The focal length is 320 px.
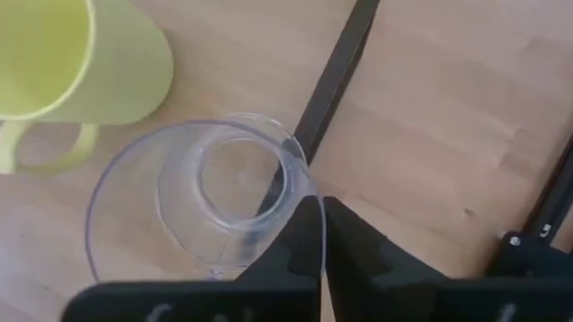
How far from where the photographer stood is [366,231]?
0.258 feet

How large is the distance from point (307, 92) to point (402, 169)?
7.31 inches

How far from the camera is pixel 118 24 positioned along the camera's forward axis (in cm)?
17.7

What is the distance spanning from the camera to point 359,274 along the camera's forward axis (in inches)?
2.63

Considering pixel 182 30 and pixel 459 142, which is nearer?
pixel 182 30

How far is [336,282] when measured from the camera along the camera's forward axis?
8.6cm

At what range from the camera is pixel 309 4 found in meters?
0.226

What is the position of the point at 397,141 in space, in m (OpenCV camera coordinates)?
(0.126, -0.022, 0.363)

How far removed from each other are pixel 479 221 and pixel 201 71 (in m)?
0.329

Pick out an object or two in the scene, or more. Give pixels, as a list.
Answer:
- yellow-green mug (87, 50)

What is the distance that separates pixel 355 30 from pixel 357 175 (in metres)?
0.205

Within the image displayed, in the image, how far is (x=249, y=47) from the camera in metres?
0.234

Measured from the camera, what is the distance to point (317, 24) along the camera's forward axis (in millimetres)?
226

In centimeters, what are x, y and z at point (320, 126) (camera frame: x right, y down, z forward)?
(2.1, -2.1, 20.2)

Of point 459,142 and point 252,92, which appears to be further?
point 459,142

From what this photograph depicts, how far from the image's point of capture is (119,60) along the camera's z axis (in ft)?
0.588

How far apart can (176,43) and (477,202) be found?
0.342m
